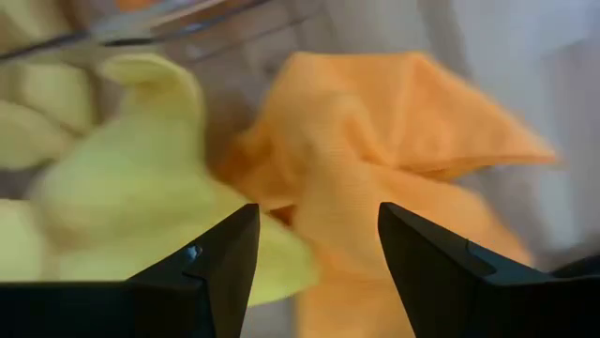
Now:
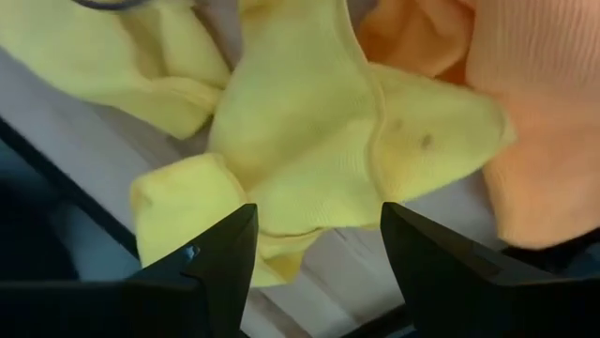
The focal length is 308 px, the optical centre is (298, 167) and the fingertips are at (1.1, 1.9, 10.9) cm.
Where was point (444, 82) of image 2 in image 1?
[276, 216]
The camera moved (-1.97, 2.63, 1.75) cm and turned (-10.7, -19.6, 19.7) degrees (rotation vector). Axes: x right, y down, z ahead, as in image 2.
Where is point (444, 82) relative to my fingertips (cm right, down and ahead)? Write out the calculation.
Same point in image 1: (276, 216)
Lens distortion: small
Corrected for the turn = (276, 216) rotated by (10.7, 19.6, -19.7) degrees = (390, 146)
Parallax in y = 146 - 82 = 64 px
Pixels from centre = 146 - 167 = -21 px
Depth = (focal length * move down - pixels from centre * move ahead) / parallax = (308 * 2.63 - (-21) * 1.75) / 64 = (810.04 - (-36.75)) / 64 = 846.79 / 64 = 13.2 cm
Right of the camera: about 6.4 cm
Down from the camera: about -3.7 cm
Offset = (right, down, depth) - fingertips = (6.4, -3.7, 13.2) - (1.1, 1.9, 10.9) = (5.3, -5.6, 2.3) cm
Between the fingers? no
